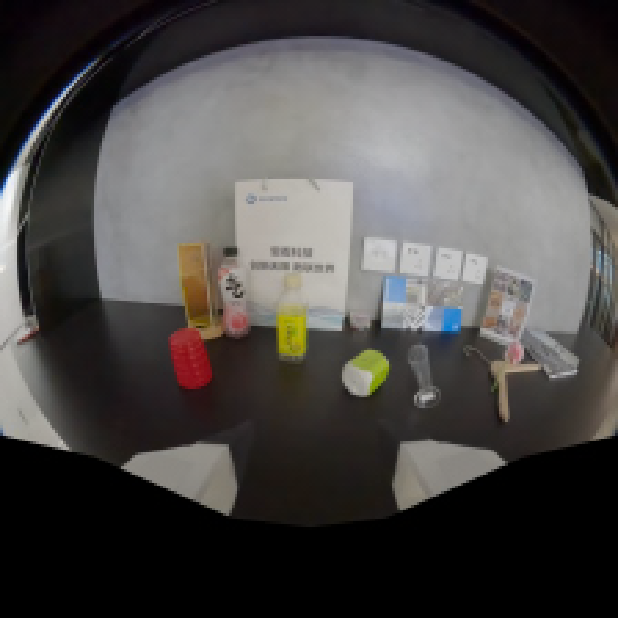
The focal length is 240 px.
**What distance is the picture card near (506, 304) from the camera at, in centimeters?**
roughly 51.4 cm

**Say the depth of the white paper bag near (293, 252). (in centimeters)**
roughly 51.7 cm

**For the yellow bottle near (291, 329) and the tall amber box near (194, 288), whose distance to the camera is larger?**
the tall amber box

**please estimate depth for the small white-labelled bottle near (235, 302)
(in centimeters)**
roughly 50.8 cm

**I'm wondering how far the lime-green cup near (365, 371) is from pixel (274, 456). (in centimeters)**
roughly 18.6 cm

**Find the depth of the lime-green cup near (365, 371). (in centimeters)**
roughly 35.9 cm

